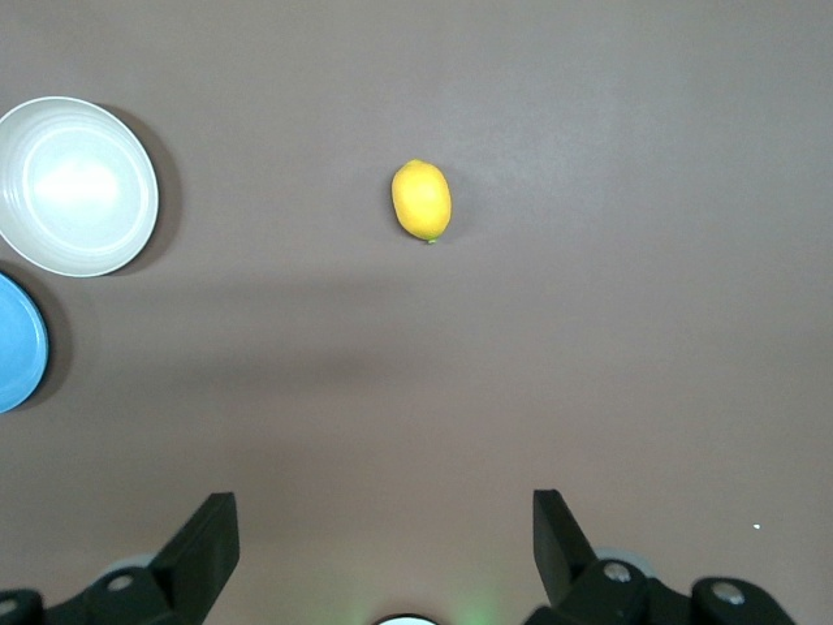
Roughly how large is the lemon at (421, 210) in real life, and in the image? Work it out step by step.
True span ~ 8.5 cm
Opposite edges: (421, 160), (421, 240)
Span in pixels = 240 - 160 = 80 px
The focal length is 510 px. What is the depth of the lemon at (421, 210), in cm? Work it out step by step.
Distance from the camera = focal length * true span / span in pixels = 510 * 8.5 / 80 = 54.2 cm
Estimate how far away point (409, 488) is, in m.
0.67
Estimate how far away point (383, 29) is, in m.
0.55
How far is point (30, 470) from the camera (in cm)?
66.9
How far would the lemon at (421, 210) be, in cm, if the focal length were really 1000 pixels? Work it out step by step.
Distance from the camera = focal length * true span / span in pixels = 1000 * 8.5 / 80 = 106.2 cm
